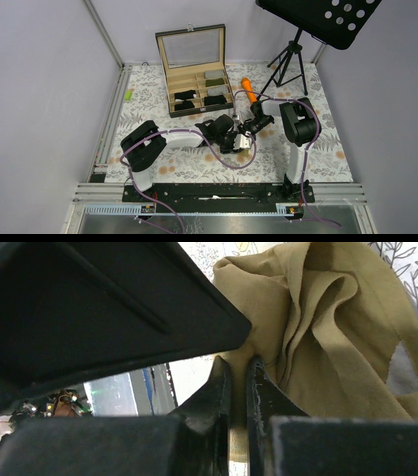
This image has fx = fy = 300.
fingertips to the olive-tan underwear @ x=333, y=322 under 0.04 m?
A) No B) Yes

A)

